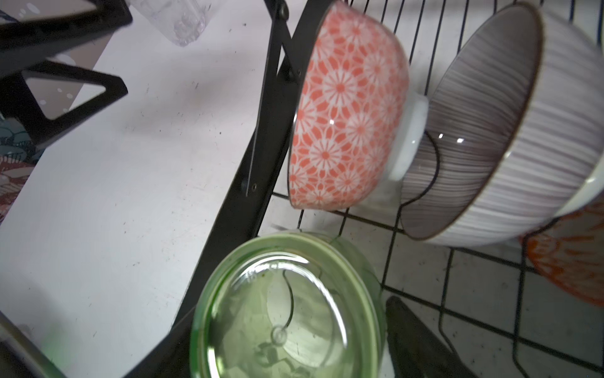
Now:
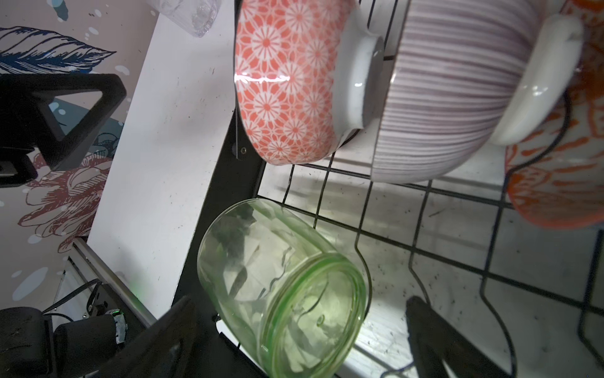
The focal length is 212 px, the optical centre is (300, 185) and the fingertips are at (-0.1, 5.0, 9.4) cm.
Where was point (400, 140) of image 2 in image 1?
[485, 216]
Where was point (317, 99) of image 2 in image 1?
[379, 154]
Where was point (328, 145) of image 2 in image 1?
[365, 196]
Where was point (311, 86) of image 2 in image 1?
[378, 140]
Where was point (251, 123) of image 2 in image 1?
[299, 169]
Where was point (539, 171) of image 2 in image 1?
[550, 238]
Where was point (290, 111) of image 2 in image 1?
[350, 163]
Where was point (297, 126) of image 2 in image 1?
[351, 179]
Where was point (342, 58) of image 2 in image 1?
[404, 116]
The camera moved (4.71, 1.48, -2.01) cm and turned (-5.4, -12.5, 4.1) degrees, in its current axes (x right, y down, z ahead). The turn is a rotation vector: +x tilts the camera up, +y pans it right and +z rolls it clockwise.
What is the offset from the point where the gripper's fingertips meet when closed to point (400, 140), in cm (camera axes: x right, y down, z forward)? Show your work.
Match in image 1: (485, 216)
Lens distortion: small
Without the rotation = (485, 216) rotated by (5.4, 12.5, -4.1) degrees = (587, 183)
Disparity in x = 587 - 400 = 187 px
Pixels from centre = 587 - 300 = 287 px
Depth = (focal length * move right - pixels from centre * move ahead) / disparity = (212 * 4.71 - 287 * (-2.01)) / 187 = (998.52 - (-576.87)) / 187 = 1575.39 / 187 = 8.4 cm
Right of the camera = (x - centre x) * depth / focal length = (400 - 300) * 8.4 / 212 = 4.0 cm
Down from the camera = (y - centre y) * depth / focal length = (140 - 185) * 8.4 / 212 = -1.8 cm
Offset = (right, down, depth) - fingertips = (4.0, -1.8, 8.4) - (-0.1, 5.0, 9.4) = (4.1, -6.8, -1.0) cm
Between the fingers? no
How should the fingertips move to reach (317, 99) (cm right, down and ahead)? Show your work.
Match in image 1: (379, 154)
Lens distortion: small
Without the rotation = (379, 154) rotated by (5.4, 12.5, -4.1) degrees = (436, 120)
Disparity in x = 436 - 317 = 119 px
Pixels from centre = 436 - 300 = 136 px
Depth = (focal length * move right - pixels from centre * move ahead) / disparity = (212 * 4.71 - 136 * (-2.01)) / 119 = (998.52 - (-273.36)) / 119 = 1271.88 / 119 = 10.7 cm
Right of the camera ~ 0.8 cm
Down from the camera ~ -4.1 cm
Offset = (right, down, depth) - fingertips = (0.8, -4.1, 10.7) - (-0.1, 5.0, 9.4) = (0.9, -9.1, 1.3) cm
Between the fingers? no
